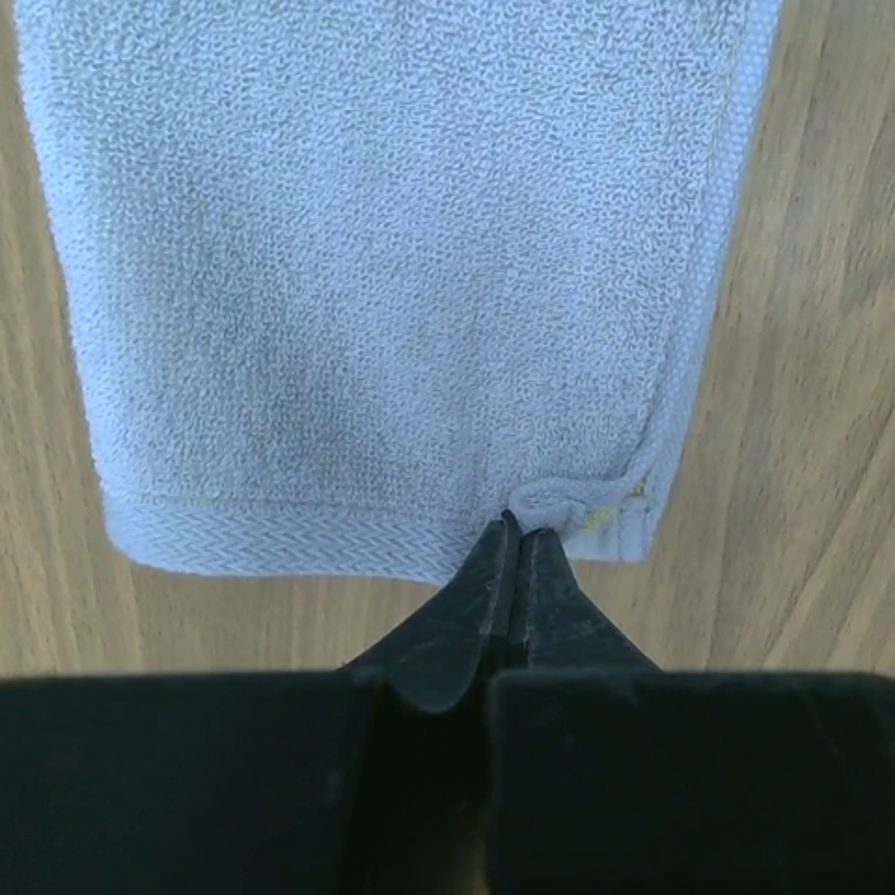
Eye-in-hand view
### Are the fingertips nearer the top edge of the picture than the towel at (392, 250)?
No.

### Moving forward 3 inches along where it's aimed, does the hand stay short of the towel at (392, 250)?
no

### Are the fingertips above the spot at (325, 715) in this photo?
Yes.

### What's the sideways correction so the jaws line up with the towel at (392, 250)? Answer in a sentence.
The left/right gap between the gripper fingers and the towel at (392, 250) measures 24 millimeters left.

